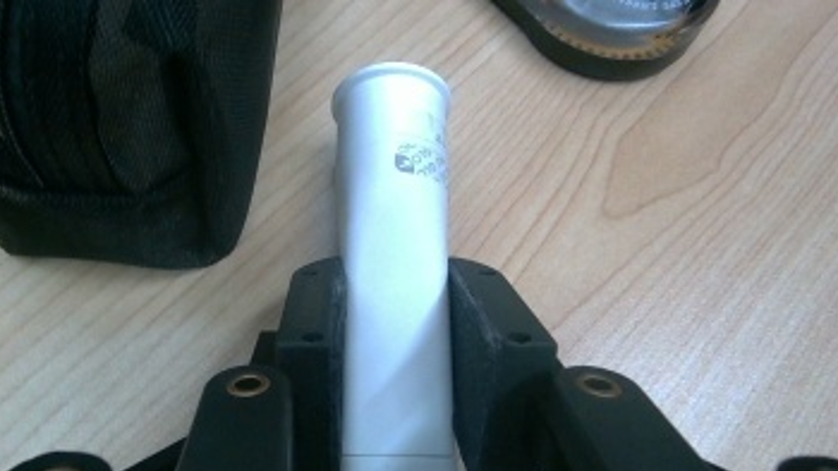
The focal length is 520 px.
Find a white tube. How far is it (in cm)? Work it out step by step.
Location: (393, 297)
Endpoints: (346, 299), (447, 296)
Apparent size = √((447 - 346)² + (299 - 296)²) = 101 px
True size ≈ 1.7 cm
Depth = focal length · true size / apparent size = 520 · 1.7 / 101 = 8.8 cm
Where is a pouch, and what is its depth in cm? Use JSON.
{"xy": [75, 118], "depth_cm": 7.3}
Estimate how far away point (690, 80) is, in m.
0.140
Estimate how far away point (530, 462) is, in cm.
7.8
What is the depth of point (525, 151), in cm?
13.1
